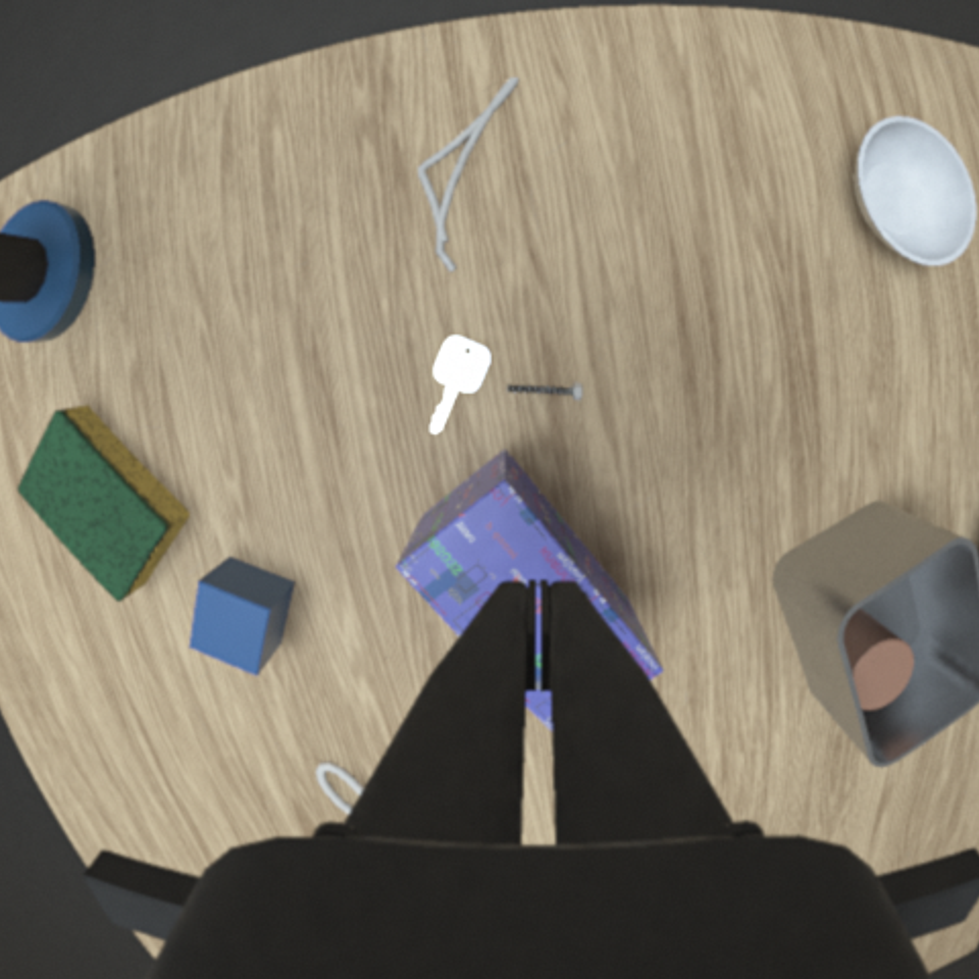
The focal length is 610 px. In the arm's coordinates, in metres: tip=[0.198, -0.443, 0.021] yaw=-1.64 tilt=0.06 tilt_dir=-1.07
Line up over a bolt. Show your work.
Bolt: pixel (549, 390)
Spot straight below the gripper: (524, 504)
Error right in the image ≈ 0.015 m
Error up in the image ≈ 0.040 m
Image right, in the arm's axes = (cos(yaw), sin(yaw)) = (cos(-1.64), sin(-1.64)) = (-0.069, -0.998)
Image up, in the arm's axes = (-sin(yaw), cos(yaw)) = (0.998, -0.069)
Move = error right × image right + error up × image up = 0.015 × (-0.069, -0.998) + 0.040 × (0.998, -0.069) = (0.039, -0.018) m
Goal = tip + move = (0.198, -0.443) + (0.039, -0.018) = (0.237, -0.461) m
Length of the move = √(0.039² + (-0.018)²) = 0.043 m
Lined up before moving (within 0.02 m)? 0.043 ≥ 0.02, so no
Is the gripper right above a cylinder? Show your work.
Cylinder: pixel (876, 659)
Spot straight below the gripper: (524, 504)
Error right in the image ≈ 0.198 m
Error up in the image ≈ -0.103 m
Image right, in the arm's axes = (cos(yaw), sin(yaw)) = (cos(-1.64), sin(-1.64)) = (-0.069, -0.998)
Image up, in the arm's axes = (-sin(yaw), cos(yaw)) = (0.998, -0.069)
Move = error right × image right + error up × image up = 0.198 × (-0.069, -0.998) + (-0.103) × (0.998, -0.069) = (-0.116, -0.190) m
Goal = tip + move = (0.198, -0.443) + (-0.116, -0.190) = (0.082, -0.633) m
Length of the move = √((-0.116)² + (-0.190)²) = 0.223 m
Lined up (within 0.02 m)? 0.223 ≥ 0.02, so no
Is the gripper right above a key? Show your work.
Key: pixel (457, 372)
Spot straight below the gripper: (524, 504)
Error right in the image ≈ -0.032 m
Error up in the image ≈ 0.050 m
Image right, in the arm's axes = (cos(yaw), sin(yaw)) = (cos(-1.64), sin(-1.64)) = (-0.069, -0.998)
Image up, in the arm's axes = (-sin(yaw), cos(yaw)) = (0.998, -0.069)
Move = error right × image right + error up × image up = -0.032 × (-0.069, -0.998) + 0.050 × (0.998, -0.069) = (0.052, 0.028) m
Goal = tip + move = (0.198, -0.443) + (0.052, 0.028) = (0.250, -0.415) m
Length of the move = √(0.052² + 0.028²) = 0.059 m
Lined up (within 0.02 m)? 0.059 ≥ 0.02, so no
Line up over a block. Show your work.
Block: pixel (241, 614)
Spot straight below the gripper: (524, 504)
Error right in the image ≈ -0.148 m
Error up in the image ≈ -0.067 m
Image right, in the arm's axes = (cos(yaw), sin(yaw)) = (cos(-1.64), sin(-1.64)) = (-0.069, -0.998)
Image up, in the arm's axes = (-sin(yaw), cos(yaw)) = (0.998, -0.069)
Move = error right × image right + error up × image up = -0.148 × (-0.069, -0.998) + (-0.067) × (0.998, -0.069) = (-0.057, 0.152) m
Goal = tip + move = (0.198, -0.443) + (-0.057, 0.152) = (0.141, -0.291) m
Length of the move = √((-0.057)² + 0.152²) = 0.162 m
Lined up before moving (within 0.02 m)? 0.162 ≥ 0.02, so no
